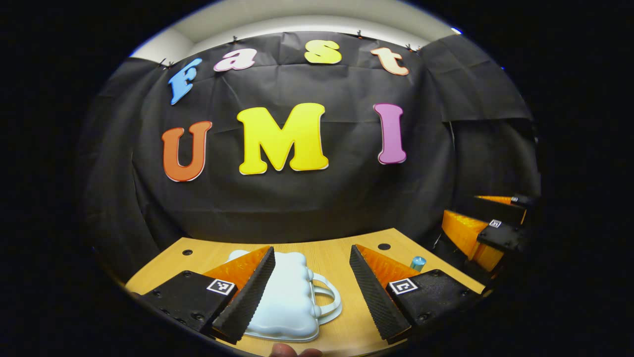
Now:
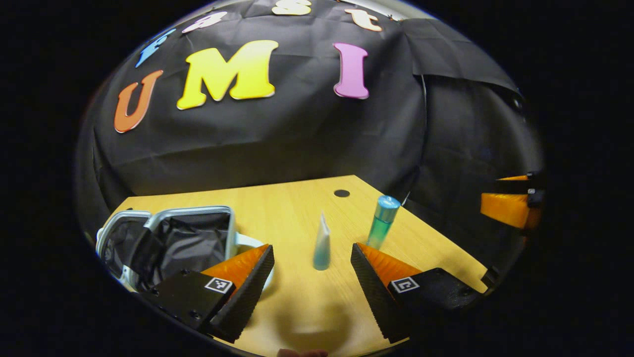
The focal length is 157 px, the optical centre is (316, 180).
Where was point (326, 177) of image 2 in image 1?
[371, 232]
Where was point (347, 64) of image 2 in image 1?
[387, 128]
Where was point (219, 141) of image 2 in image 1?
[280, 207]
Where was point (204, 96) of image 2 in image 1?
[265, 164]
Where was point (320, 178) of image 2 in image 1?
[365, 233]
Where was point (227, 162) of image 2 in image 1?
[287, 225]
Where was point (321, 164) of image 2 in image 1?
[368, 224]
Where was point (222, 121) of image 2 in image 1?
[284, 190]
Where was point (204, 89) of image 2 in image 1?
[264, 157]
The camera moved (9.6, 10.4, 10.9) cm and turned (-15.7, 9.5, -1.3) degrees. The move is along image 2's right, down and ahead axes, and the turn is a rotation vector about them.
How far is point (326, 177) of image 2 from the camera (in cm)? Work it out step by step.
Same point in image 1: (371, 232)
Lens distortion: too large to triangulate
Depth ≈ 63.4 cm
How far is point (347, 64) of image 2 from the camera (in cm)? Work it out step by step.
Same point in image 1: (387, 128)
Lens distortion: too large to triangulate
Depth ≈ 43.6 cm
